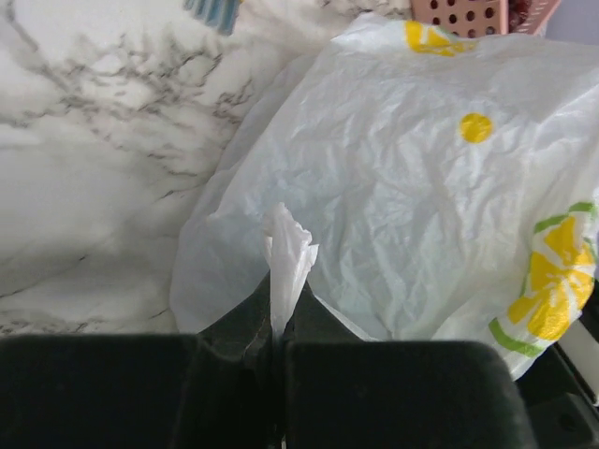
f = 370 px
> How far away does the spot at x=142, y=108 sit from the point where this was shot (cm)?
18.1
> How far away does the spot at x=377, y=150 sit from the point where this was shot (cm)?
17.2
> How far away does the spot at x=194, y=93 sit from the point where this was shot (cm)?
19.9
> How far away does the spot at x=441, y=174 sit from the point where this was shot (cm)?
16.6
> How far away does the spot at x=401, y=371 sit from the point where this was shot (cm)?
3.2
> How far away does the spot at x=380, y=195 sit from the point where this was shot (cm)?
17.1
